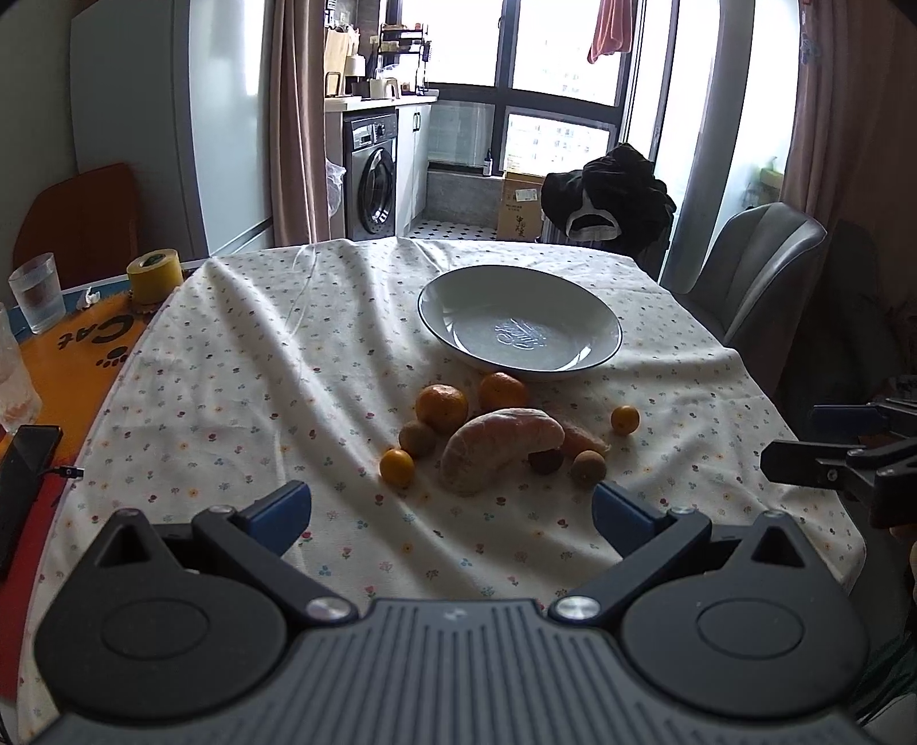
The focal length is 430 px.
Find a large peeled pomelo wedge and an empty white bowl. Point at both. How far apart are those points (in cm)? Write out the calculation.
Large peeled pomelo wedge: pixel (493, 450), depth ≈ 29.3 cm
Empty white bowl: pixel (459, 324), depth ≈ 44.4 cm
Offset in the image plane ≈ 11.0 cm
Depth offset = 44.4 − 29.3 = 15.1 cm
Distance = √(offset in the image plane² + depth offset²) = √(11.0² + 15.1²) = 18.7 cm
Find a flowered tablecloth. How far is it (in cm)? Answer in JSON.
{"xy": [241, 367], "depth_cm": 37.7}
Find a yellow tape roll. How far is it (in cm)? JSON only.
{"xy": [153, 277], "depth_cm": 45.5}
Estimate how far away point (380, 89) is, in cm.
172.1
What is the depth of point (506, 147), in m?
2.673
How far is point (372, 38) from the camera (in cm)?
215.6
